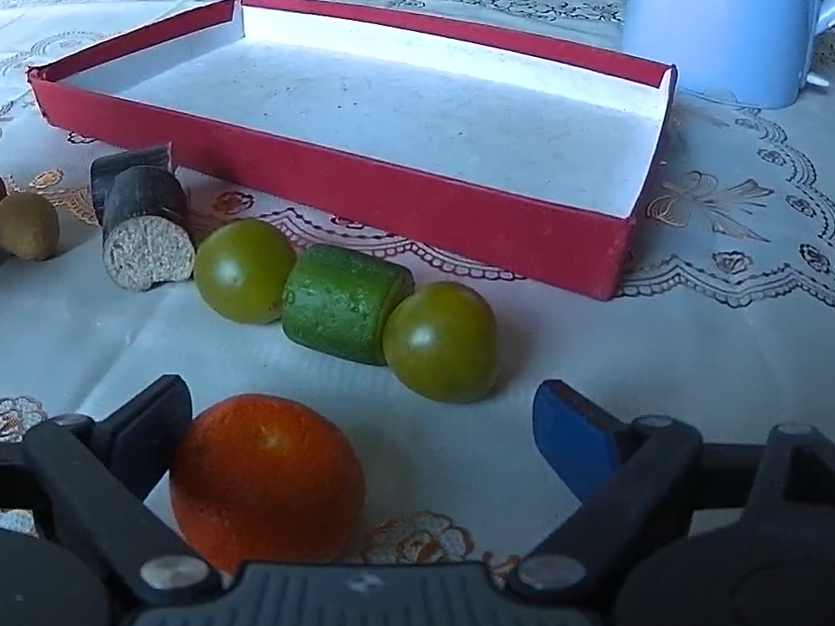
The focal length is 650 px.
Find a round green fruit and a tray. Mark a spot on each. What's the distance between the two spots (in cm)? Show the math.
Round green fruit: at (245, 262), depth ≈ 19.8 cm
Tray: at (495, 145), depth ≈ 31.5 cm
Gap in the image plane ≈ 11.5 cm
Depth gap = 31.5 - 19.8 = 11.7 cm
Straight-line distance = sqrt(gap in the image plane^2 + depth gap^2) = sqrt(11.5^2 + 11.7^2) = 16.4 cm
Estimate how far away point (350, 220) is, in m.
0.262
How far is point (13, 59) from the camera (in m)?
0.477
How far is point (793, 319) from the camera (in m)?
0.200
